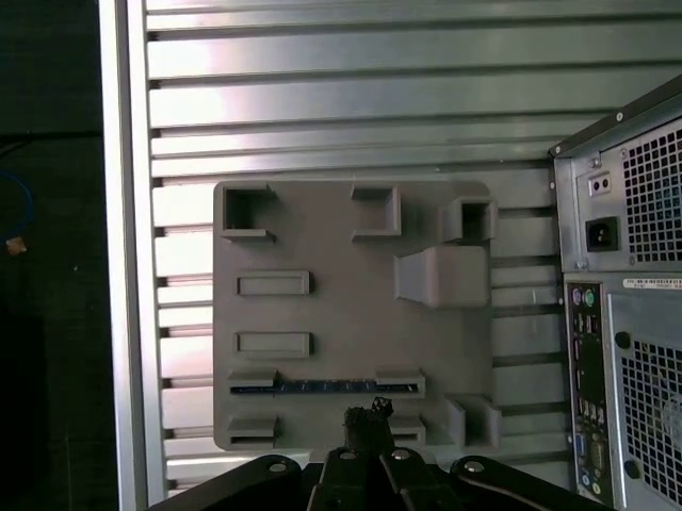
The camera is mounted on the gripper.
> Estimate the distance from the camera to the ram at (321, 386).
314 millimeters from the camera.
> Estimate the distance from the camera to point (315, 470).
114 millimeters from the camera.
> Estimate the distance from the camera to point (88, 396).
1088 millimeters from the camera.
> Estimate the distance from the camera to point (448, 129).
339 millimeters from the camera.
> Estimate the distance from the camera to point (110, 389).
1089 millimeters from the camera.
> Estimate the distance from the camera to point (163, 235).
335 millimeters from the camera.
